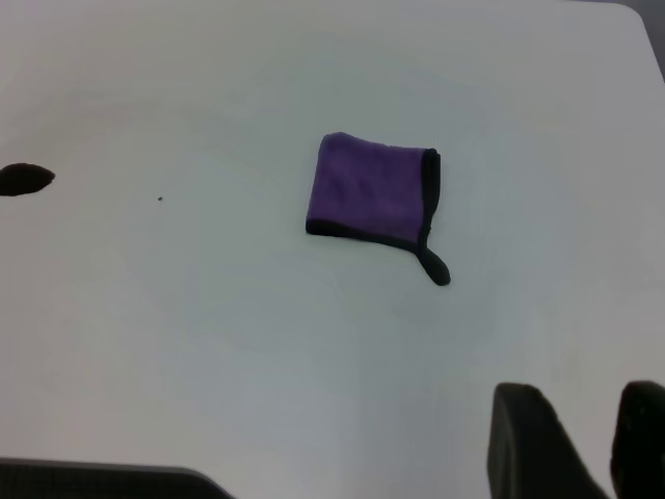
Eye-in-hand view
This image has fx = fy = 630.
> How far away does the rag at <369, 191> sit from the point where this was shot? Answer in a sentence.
The rag at <369, 191> has a depth from the camera of 0.583 metres.
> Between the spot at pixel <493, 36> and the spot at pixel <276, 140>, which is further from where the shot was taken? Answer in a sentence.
Of the spot at pixel <276, 140> and the spot at pixel <493, 36>, the more remote from the camera is the spot at pixel <493, 36>.
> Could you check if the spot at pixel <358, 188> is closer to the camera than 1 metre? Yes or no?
Yes
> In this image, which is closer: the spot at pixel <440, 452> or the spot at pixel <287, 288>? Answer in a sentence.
In the depth comparison of the spot at pixel <440, 452> and the spot at pixel <287, 288>, the closer one is the spot at pixel <440, 452>.
